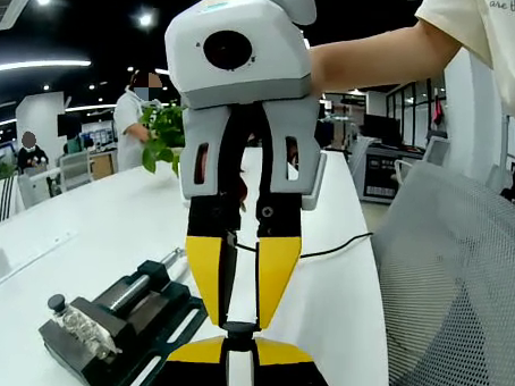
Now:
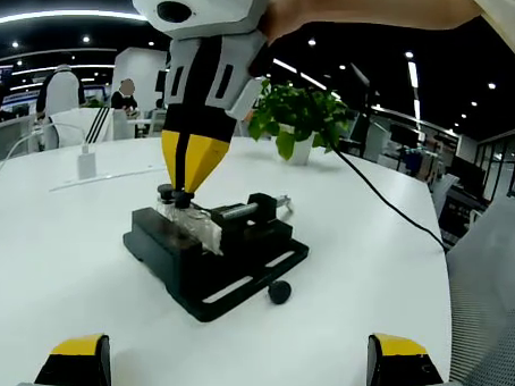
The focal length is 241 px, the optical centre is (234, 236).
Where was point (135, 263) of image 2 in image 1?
[62, 370]
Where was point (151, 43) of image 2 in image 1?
[46, 87]
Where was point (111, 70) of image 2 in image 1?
[14, 125]
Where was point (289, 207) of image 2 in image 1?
hidden
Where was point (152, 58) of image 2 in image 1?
[49, 101]
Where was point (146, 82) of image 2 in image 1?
[48, 129]
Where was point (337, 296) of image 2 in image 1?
hidden
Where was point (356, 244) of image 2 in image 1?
hidden
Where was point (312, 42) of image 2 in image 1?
hidden
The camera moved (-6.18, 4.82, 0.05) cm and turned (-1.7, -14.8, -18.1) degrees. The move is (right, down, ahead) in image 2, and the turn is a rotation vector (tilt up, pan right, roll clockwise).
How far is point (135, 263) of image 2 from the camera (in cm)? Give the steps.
Same point in image 1: (62, 370)
Lens distortion: too large to triangulate
Depth by eye ≈ 20.2 cm
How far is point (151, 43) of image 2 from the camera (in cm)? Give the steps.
Same point in image 1: (46, 87)
Lens distortion: too large to triangulate
Depth by eye ≈ 393.7 cm
